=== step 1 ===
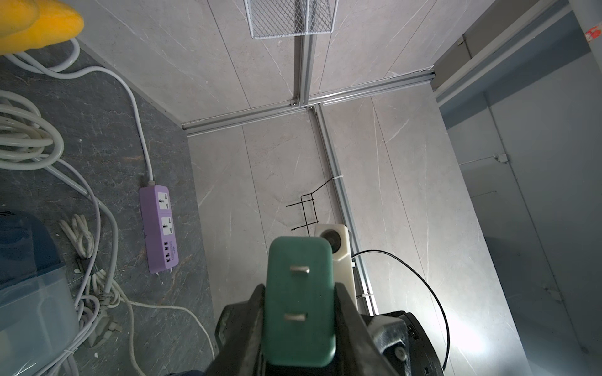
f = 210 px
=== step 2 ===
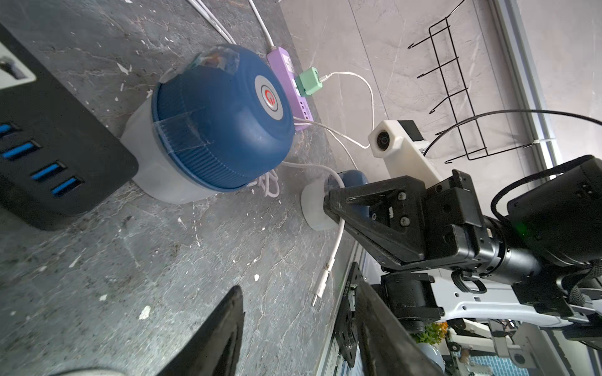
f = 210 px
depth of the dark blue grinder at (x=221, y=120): 11.3 centimetres
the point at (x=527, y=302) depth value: 20.0 centimetres
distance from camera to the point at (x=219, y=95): 11.2 centimetres
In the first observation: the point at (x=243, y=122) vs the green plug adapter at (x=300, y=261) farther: the point at (x=243, y=122)
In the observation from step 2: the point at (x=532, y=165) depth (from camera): 52.4 centimetres
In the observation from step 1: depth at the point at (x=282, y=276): 8.1 centimetres
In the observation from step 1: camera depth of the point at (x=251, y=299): 8.2 centimetres
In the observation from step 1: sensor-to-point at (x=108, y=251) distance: 32.1 centimetres
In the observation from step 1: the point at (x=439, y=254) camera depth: 72.3 centimetres
